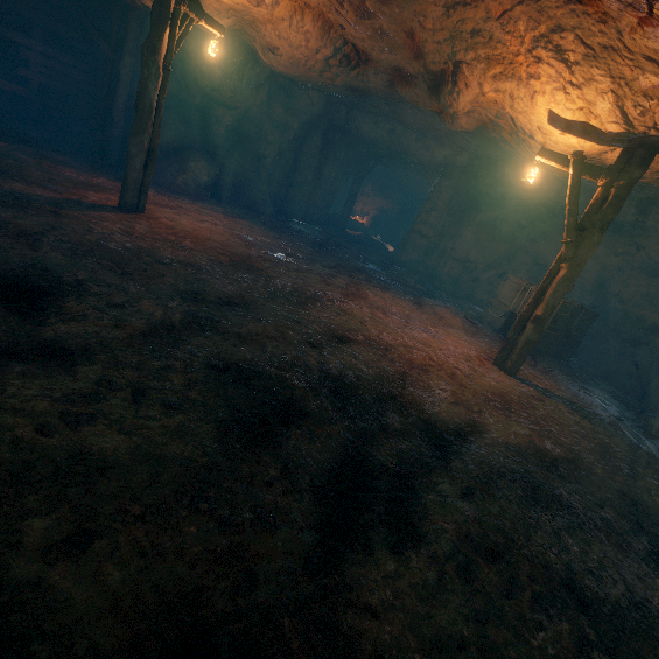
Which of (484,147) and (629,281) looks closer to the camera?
(629,281)

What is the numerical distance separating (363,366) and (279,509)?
2.96 metres

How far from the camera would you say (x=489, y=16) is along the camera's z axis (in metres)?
5.94

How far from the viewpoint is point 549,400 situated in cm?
715

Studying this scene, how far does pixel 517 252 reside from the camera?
15517 millimetres

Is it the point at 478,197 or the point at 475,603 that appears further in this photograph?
the point at 478,197

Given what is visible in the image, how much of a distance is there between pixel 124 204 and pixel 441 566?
28.5 feet

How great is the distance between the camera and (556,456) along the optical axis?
4959 mm

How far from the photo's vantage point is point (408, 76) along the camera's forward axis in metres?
8.97

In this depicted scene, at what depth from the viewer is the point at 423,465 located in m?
3.75

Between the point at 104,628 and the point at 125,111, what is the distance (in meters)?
15.8

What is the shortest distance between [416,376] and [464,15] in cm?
596

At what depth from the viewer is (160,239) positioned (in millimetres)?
7296

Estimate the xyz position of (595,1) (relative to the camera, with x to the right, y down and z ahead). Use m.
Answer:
(3.25, -3.99, 4.52)

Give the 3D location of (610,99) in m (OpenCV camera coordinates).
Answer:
(4.27, -3.48, 5.58)

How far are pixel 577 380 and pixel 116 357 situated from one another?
10551mm

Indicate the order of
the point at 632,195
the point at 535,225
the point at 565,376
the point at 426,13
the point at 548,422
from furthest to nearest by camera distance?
the point at 535,225, the point at 632,195, the point at 565,376, the point at 426,13, the point at 548,422

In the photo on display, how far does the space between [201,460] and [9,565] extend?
3.76 feet

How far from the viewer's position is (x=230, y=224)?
35.7 ft

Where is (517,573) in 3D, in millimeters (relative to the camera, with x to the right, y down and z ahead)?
(1478, 1917, 2848)

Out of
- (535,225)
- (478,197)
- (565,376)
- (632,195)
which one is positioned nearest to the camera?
(565,376)

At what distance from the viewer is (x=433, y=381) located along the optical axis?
5.96 metres
